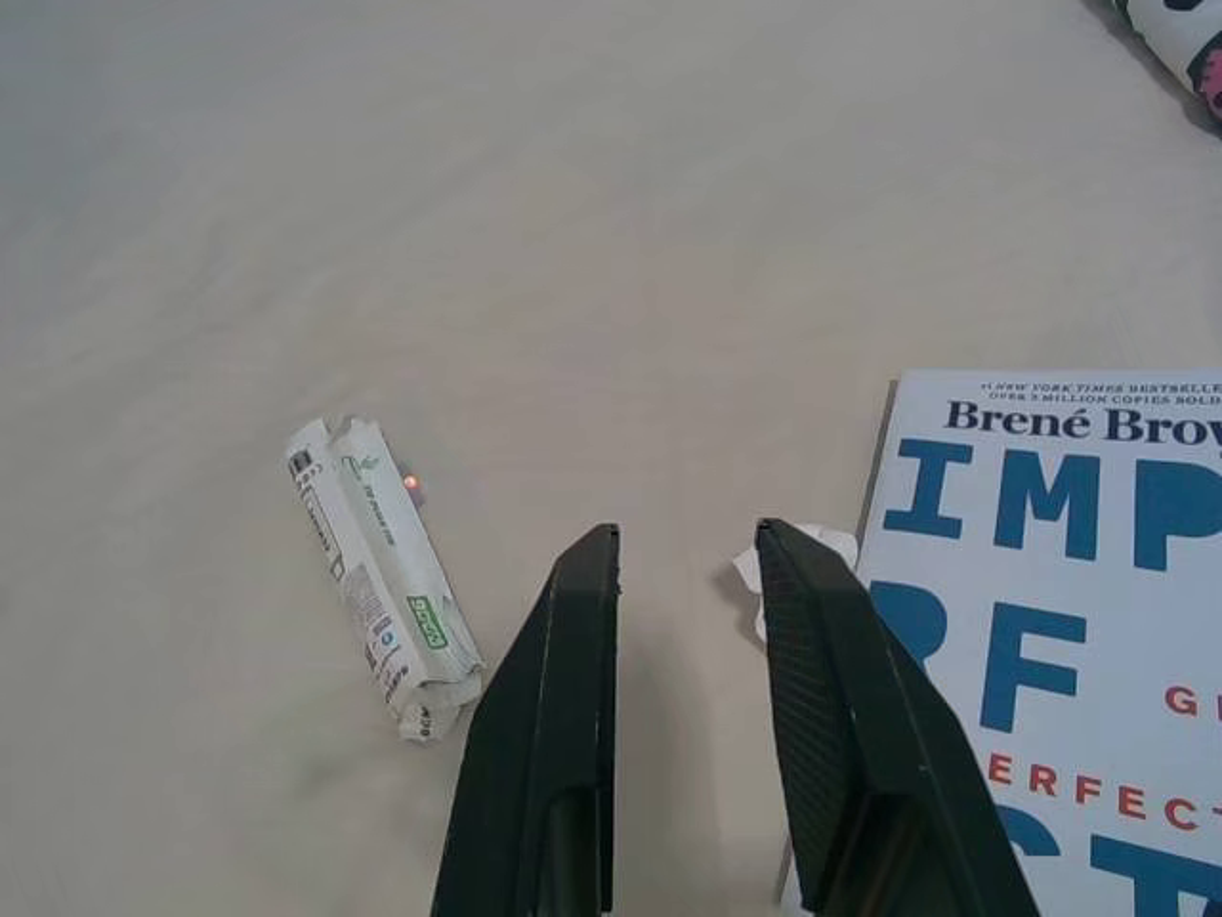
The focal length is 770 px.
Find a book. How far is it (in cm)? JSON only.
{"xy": [1041, 545], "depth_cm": 24.1}
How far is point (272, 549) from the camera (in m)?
0.30
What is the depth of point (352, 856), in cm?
24.1
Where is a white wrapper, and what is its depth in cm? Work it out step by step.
Position in the image: (409, 625)
Opposite edges: (342, 594), (433, 554)
Size in the image = sqrt((433 - 342)**2 + (594 - 554)**2) = 99 px
True size ~ 3.6 cm
Distance from the camera = focal length * true size / size in the image = 770 * 3.6 / 99 = 28.0 cm
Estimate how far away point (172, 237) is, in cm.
42.1
